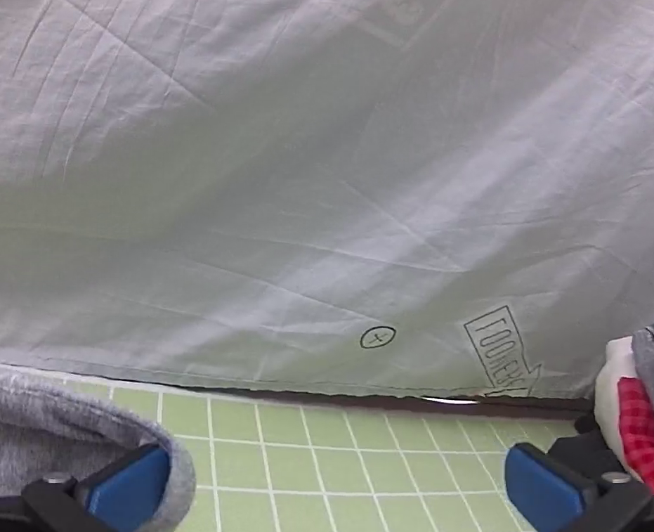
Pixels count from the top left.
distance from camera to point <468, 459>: 421 mm
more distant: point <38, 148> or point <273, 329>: Point <273, 329>
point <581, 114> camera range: 339 mm
